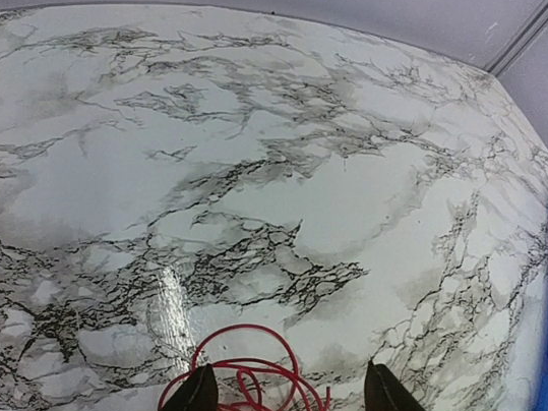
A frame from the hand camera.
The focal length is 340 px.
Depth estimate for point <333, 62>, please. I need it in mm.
Relative to the camera, point <333, 62> sits at a depth of 358 millimetres.
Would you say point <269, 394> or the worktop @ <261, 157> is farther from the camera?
Of point <269, 394> and the worktop @ <261, 157>, the more distant from the viewpoint is the worktop @ <261, 157>.
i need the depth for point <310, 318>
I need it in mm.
Along the camera's viewing axis, point <310, 318> is 197 millimetres out.
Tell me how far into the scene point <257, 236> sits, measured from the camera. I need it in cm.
Point <257, 236> lies at roughly 21.5 centimetres from the camera.
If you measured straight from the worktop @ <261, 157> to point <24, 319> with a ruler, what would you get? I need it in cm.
distance from the worktop @ <261, 157> to point <24, 319> is roughly 18.9 centimetres
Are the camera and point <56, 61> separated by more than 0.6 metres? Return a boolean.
False
